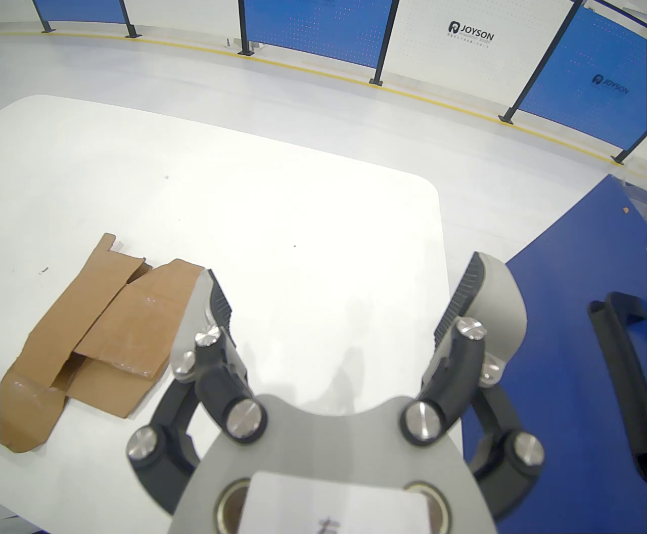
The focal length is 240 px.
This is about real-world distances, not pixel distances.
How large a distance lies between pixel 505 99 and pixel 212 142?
311.6 centimetres

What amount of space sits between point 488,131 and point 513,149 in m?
0.322

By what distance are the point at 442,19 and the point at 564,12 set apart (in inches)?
39.36

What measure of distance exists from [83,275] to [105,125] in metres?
0.387

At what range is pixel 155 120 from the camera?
480mm

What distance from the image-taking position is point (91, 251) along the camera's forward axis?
0.945 ft

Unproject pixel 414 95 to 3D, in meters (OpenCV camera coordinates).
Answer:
(0.902, -1.734, 2.623)

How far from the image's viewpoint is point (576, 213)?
0.853 ft

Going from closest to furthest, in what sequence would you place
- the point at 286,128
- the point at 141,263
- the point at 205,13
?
the point at 141,263 < the point at 286,128 < the point at 205,13

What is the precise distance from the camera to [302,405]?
0.232 meters

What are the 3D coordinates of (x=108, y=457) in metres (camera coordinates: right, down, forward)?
(-0.194, 0.176, 0.180)

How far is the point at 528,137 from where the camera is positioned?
247.8cm

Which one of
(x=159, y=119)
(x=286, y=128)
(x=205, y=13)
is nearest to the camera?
(x=159, y=119)

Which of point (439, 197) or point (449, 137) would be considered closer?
point (439, 197)

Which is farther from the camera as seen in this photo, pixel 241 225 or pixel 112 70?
pixel 112 70

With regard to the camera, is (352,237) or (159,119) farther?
(159,119)

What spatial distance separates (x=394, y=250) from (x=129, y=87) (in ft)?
9.003

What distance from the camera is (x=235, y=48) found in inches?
104.12

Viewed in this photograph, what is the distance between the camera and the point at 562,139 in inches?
98.30

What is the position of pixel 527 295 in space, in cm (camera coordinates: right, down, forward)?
(22.5, 4.8, 27.4)

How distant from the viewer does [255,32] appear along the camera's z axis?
2.504m

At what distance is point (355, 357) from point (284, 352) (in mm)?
79

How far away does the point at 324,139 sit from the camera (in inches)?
71.23
